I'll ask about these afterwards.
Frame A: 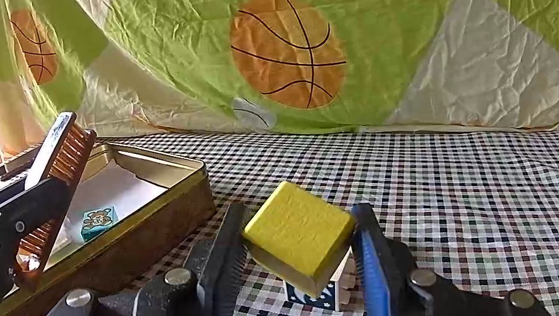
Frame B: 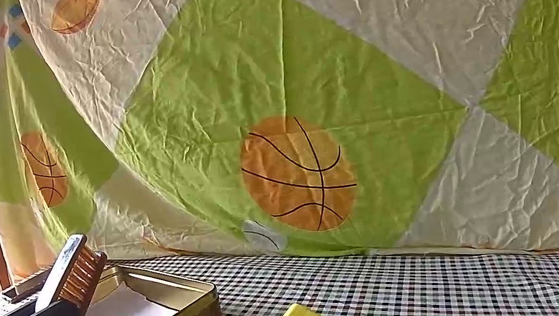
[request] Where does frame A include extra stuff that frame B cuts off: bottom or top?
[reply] Bottom.
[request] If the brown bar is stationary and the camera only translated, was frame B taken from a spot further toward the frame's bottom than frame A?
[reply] No.
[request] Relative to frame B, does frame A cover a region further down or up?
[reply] Down.
